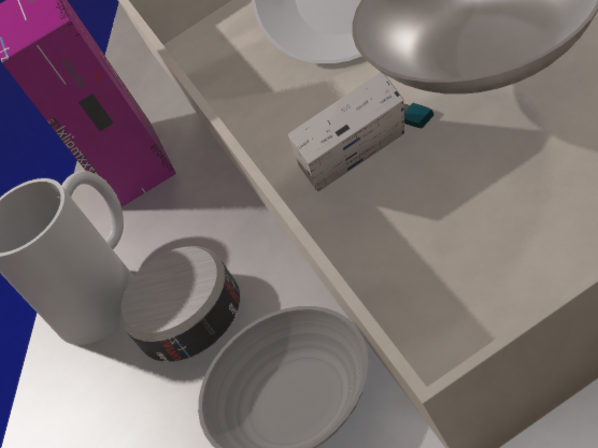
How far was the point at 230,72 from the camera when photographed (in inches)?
39.56

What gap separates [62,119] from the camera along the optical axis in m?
0.873

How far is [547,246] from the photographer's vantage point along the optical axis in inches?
28.42

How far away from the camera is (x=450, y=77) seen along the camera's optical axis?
801mm

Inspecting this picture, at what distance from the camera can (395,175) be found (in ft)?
2.709

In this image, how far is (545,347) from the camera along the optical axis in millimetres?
610

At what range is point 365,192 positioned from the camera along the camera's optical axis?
0.827m

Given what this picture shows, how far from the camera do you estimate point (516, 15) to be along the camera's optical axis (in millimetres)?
830

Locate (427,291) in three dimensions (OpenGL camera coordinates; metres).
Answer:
(0.086, -0.045, -0.738)

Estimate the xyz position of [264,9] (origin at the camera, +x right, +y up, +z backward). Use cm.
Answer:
(-3.1, 19.0, -97.5)

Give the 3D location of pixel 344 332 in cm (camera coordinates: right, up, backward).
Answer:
(3.0, -7.1, -72.0)

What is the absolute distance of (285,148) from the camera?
0.900 m
